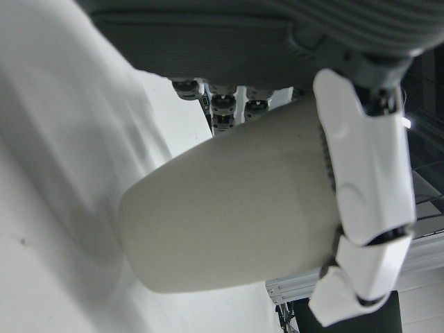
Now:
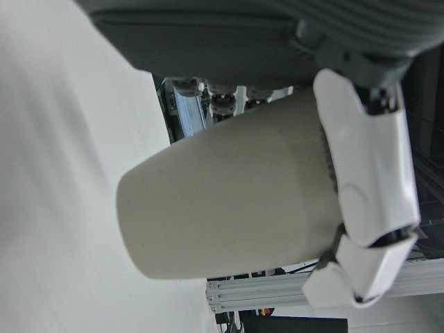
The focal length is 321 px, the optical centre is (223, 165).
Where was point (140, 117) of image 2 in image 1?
[193, 123]
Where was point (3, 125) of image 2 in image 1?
[121, 157]
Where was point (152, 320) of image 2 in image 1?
[244, 324]
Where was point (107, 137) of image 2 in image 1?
[180, 150]
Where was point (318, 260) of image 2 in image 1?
on the gripper
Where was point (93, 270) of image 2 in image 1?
hidden
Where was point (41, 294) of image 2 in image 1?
[181, 322]
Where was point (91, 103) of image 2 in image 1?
[164, 117]
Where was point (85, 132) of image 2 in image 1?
[167, 149]
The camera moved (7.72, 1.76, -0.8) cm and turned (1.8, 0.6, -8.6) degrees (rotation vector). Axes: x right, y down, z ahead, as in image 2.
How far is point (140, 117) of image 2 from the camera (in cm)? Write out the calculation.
Match in image 1: (193, 123)
Lens distortion: small
Without the rotation = (193, 123) rotated by (-1.8, -0.6, 8.6) degrees = (196, 129)
Shift in x = 196 - 140 = 56 px
Pixels from centre = 196 - 223 = -27 px
Depth = (focal length · move right - pixels from centre · move ahead) / shift = (321 · 7.72 - (-27) · (-0.8)) / 56 = (2478.12 - 21.6) / 56 = 2456.52 / 56 = 43.9 cm
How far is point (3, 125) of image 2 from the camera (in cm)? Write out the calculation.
Match in image 1: (121, 157)
Lens distortion: small
Without the rotation = (121, 157) rotated by (-1.8, -0.6, 8.6) degrees = (119, 152)
Shift in x = 119 - 3 = 116 px
Pixels from centre = 119 - 223 = -104 px
Depth = (focal length · move right - pixels from centre · move ahead) / shift = (321 · 7.72 - (-104) · (-0.8)) / 116 = (2478.12 - 83.2) / 116 = 2394.92 / 116 = 20.6 cm
